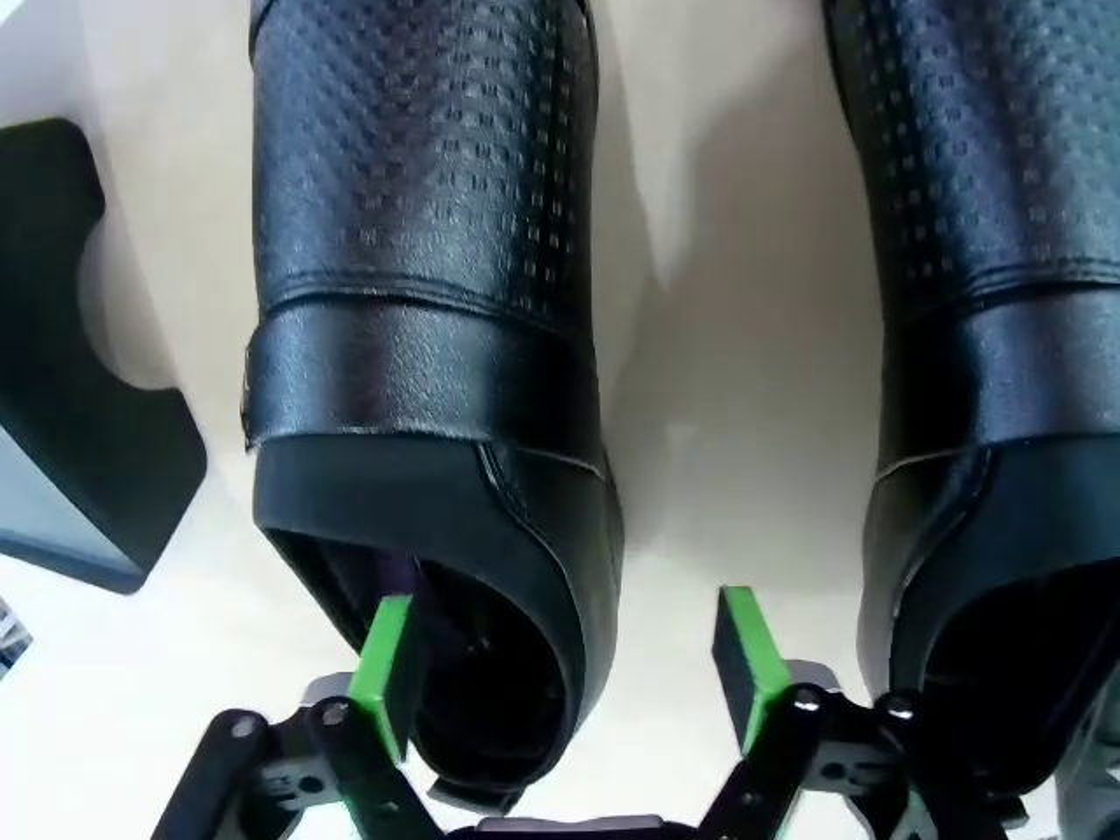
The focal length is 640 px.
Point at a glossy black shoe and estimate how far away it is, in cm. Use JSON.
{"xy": [422, 401], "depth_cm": 11.0}
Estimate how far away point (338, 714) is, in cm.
9.7
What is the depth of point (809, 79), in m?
0.129
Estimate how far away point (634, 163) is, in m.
0.152
